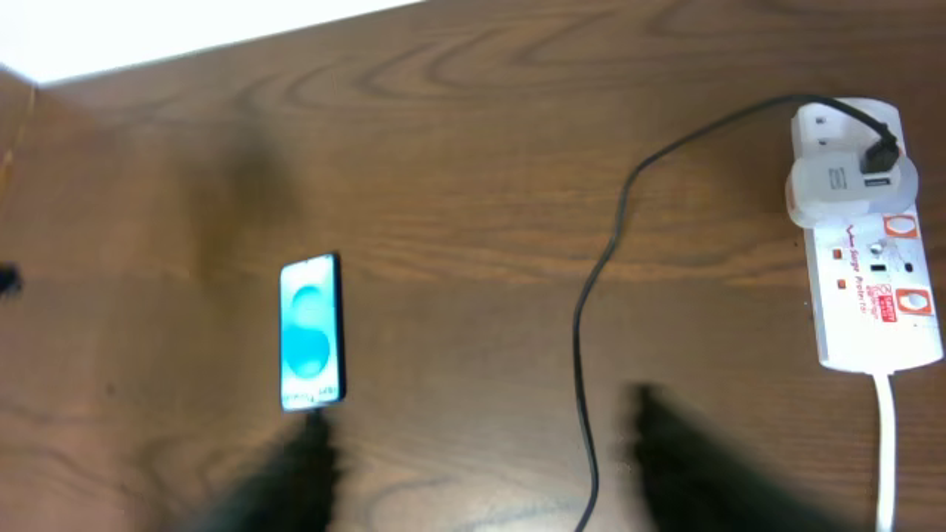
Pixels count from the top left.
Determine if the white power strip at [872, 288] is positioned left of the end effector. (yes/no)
No
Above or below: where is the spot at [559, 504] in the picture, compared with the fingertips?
Below
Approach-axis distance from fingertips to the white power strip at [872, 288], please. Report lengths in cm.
22.4
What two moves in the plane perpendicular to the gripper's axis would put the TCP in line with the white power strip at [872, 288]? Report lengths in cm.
28.0 to the right, 8.2 down
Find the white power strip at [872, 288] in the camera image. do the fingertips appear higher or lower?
Lower
